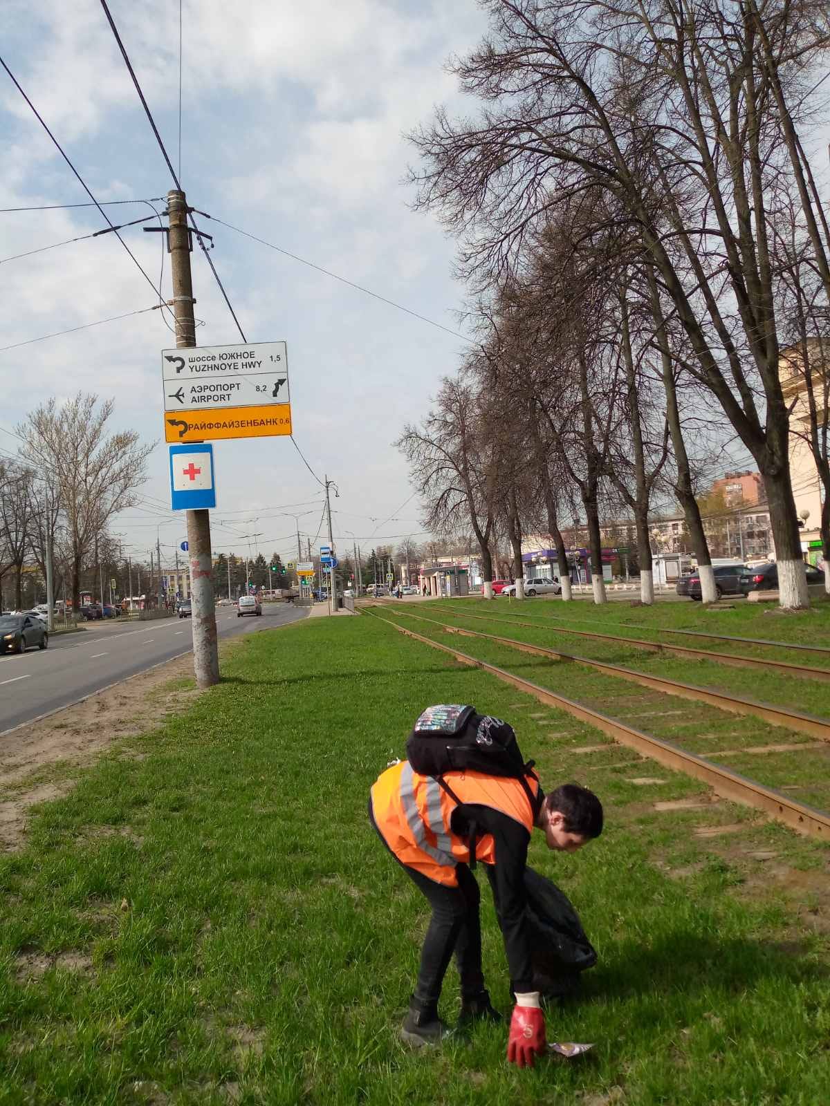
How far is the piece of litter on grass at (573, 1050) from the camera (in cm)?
273.0
